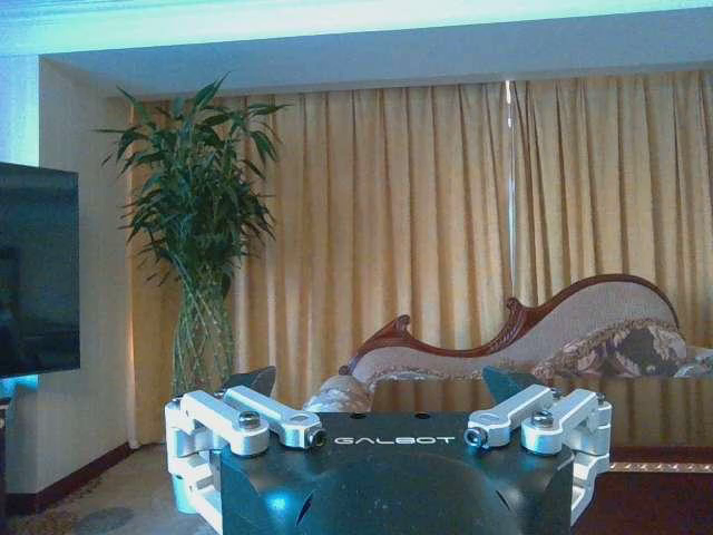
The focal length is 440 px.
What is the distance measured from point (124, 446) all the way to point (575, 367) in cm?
271.4

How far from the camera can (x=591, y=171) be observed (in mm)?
2782

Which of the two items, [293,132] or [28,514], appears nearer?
[28,514]

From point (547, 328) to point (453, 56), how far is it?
1523 millimetres

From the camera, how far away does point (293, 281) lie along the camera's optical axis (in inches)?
112.69

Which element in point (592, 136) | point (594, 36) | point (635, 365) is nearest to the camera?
point (635, 365)

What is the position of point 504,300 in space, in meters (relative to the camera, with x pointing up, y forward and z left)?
(-0.170, 2.707, -0.896)

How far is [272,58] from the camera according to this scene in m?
2.323

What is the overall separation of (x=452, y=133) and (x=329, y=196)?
0.896 meters

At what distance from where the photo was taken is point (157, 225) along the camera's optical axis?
2.172 metres

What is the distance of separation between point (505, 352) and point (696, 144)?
190.5 centimetres

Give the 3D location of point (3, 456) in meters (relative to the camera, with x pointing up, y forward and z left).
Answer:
(-0.762, 1.807, 1.475)

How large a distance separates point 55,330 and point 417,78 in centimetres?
238.4

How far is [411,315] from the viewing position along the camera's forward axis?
2.773 m

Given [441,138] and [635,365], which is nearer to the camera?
[635,365]

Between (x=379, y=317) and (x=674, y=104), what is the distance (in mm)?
2298

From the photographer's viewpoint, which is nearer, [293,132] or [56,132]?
[56,132]

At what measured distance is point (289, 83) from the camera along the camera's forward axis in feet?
8.705

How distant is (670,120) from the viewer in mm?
2745

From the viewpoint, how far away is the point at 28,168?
6.468 ft

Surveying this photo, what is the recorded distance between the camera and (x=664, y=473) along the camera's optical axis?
0.645 metres

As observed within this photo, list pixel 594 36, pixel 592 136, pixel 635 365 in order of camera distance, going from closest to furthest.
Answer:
pixel 635 365 < pixel 594 36 < pixel 592 136

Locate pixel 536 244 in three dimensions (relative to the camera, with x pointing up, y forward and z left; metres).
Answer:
(0.178, 2.750, -1.114)
